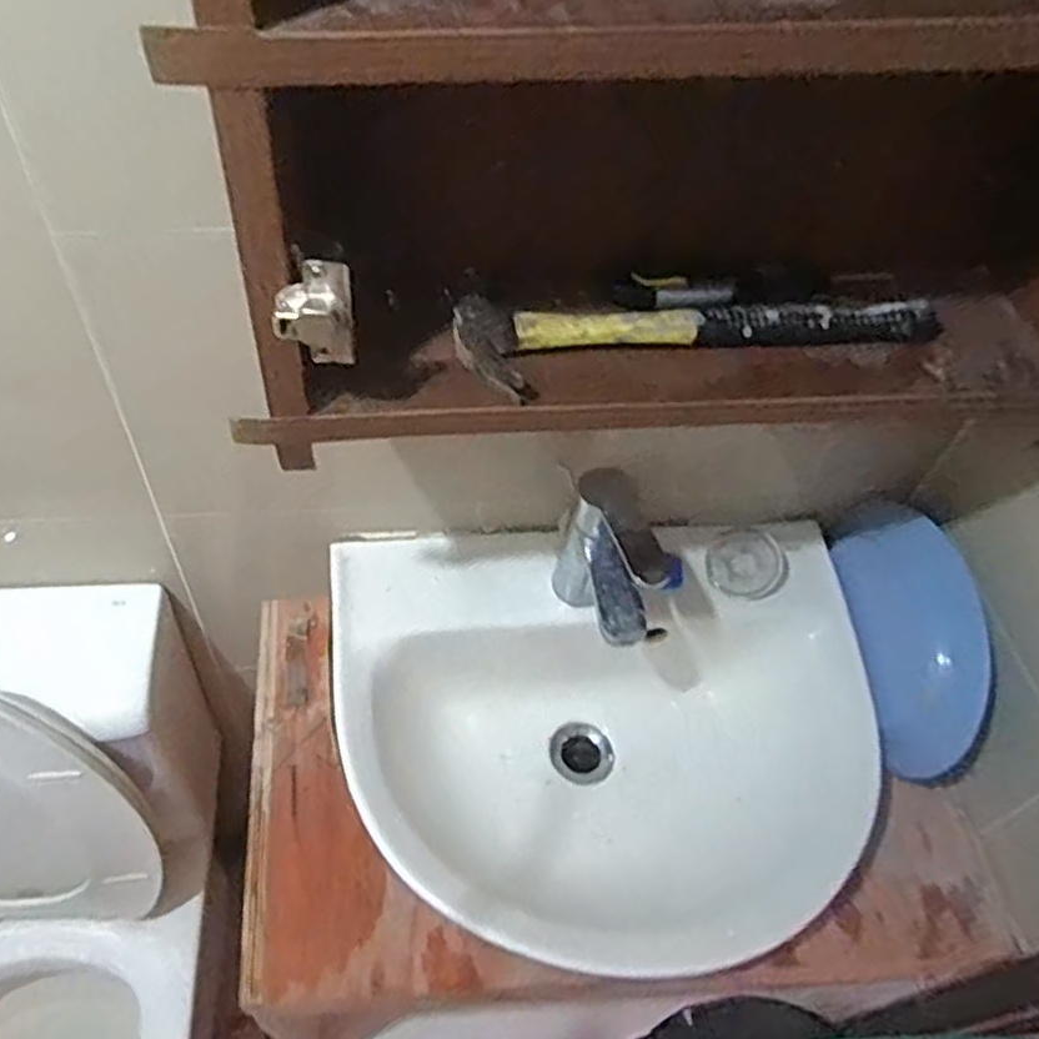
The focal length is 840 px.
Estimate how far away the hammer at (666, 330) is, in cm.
52.3
